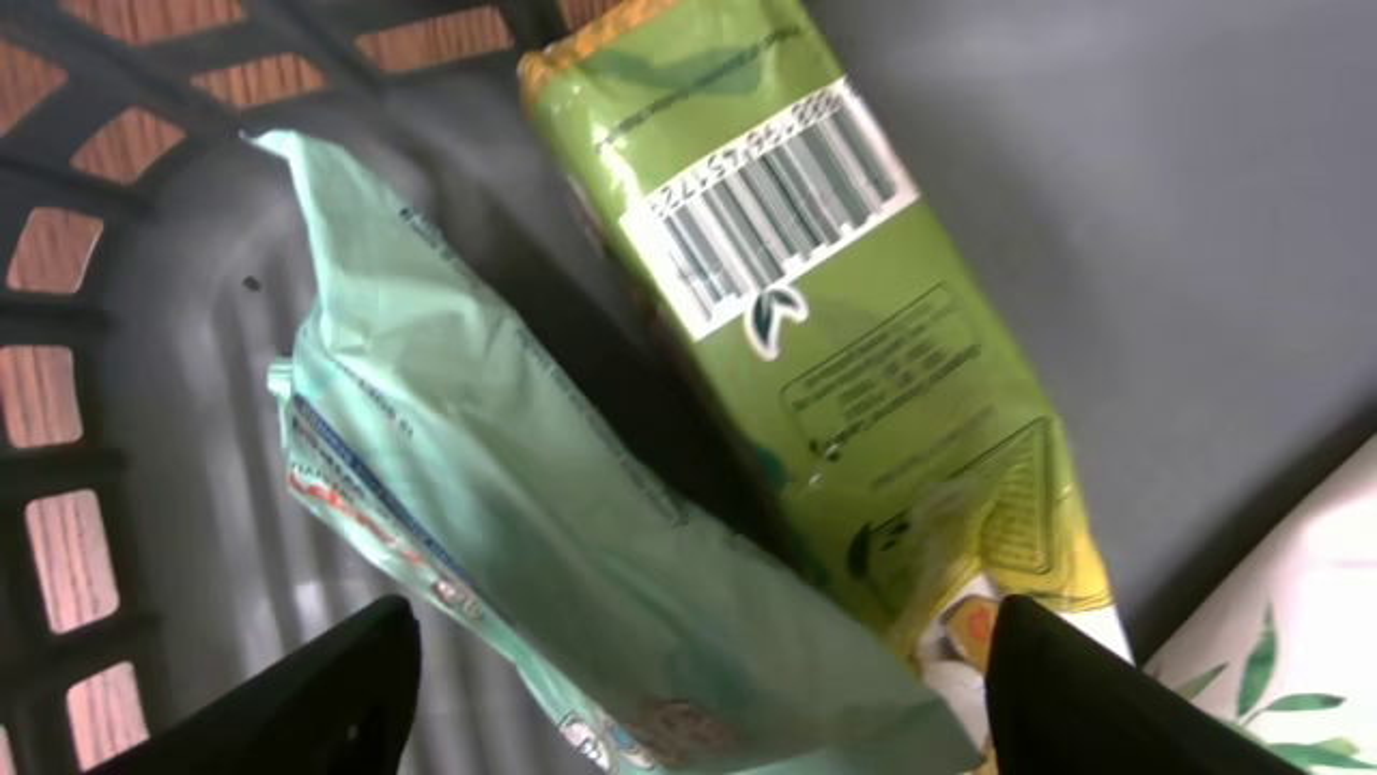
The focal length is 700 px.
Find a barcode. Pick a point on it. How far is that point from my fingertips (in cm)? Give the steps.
Where the fingertips would meet: at (683, 637), depth: about 9.5 cm
Barcode: at (754, 216), depth: about 8.8 cm
Forward = object depth - fingertip depth = 8.8 - 9.5 = -0.7 cm
Right of the fingertips: about 0.9 cm
Down from the fingertips: about -5.6 cm
Total distance = sqrt(forward^2 + right^2 + down^2) = sqrt((-0.7)^2 + 0.9^2 + (-5.6)^2) = 5.7 cm
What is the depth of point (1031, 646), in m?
0.076
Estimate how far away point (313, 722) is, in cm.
7.2
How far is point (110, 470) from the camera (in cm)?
14.2
